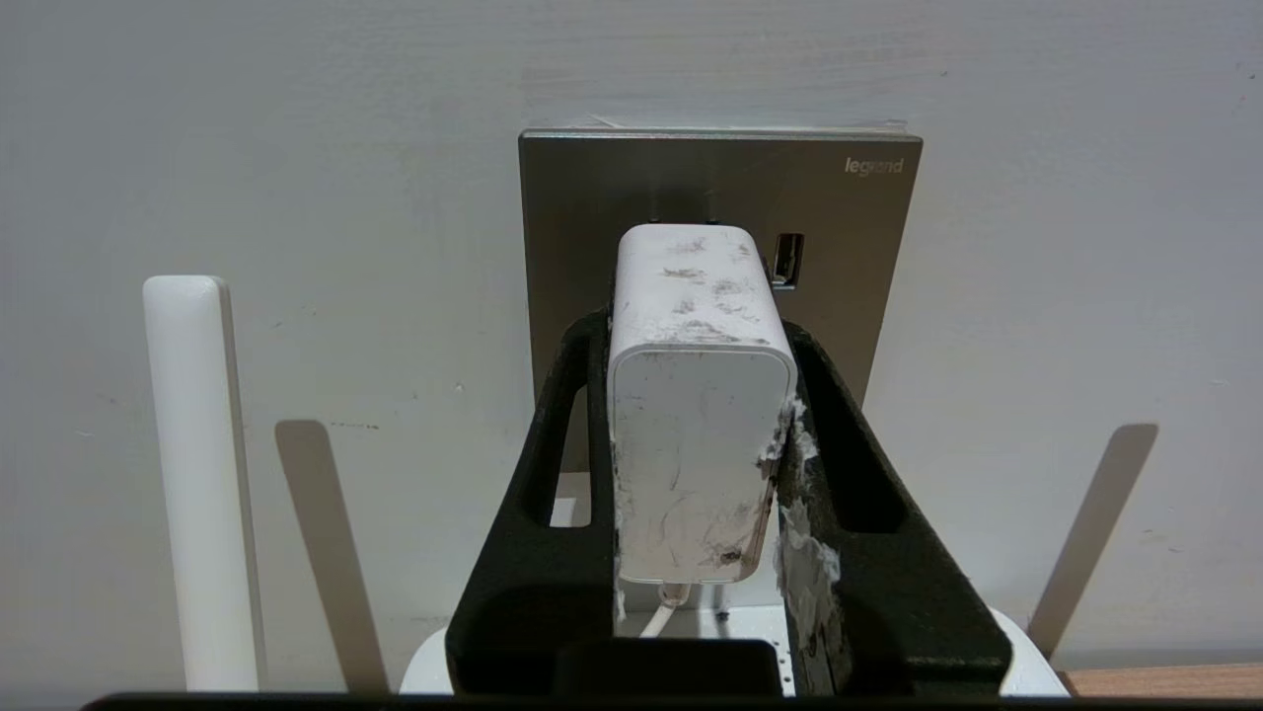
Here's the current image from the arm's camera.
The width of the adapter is 25 millimetres.
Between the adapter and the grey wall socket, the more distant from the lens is the grey wall socket.
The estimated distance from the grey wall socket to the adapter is 71 millimetres.
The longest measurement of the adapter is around 62 millimetres.
